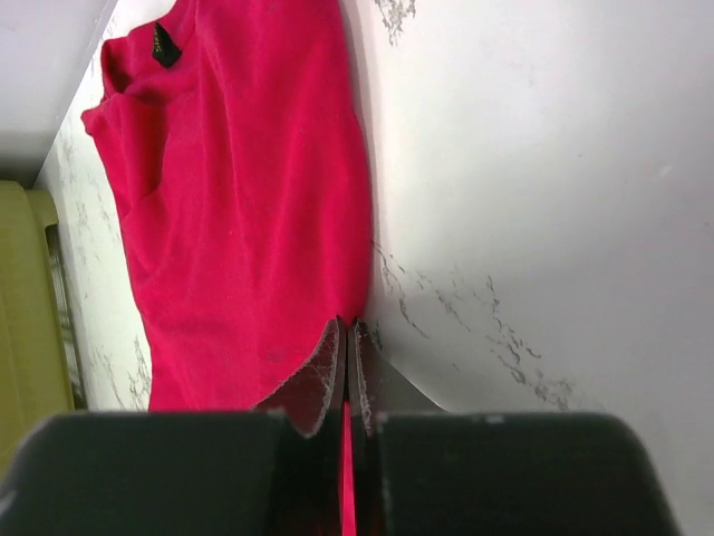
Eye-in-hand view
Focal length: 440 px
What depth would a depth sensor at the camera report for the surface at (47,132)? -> 45.4 centimetres
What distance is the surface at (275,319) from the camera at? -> 17.4 centimetres
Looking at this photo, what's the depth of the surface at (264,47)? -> 15.6 centimetres
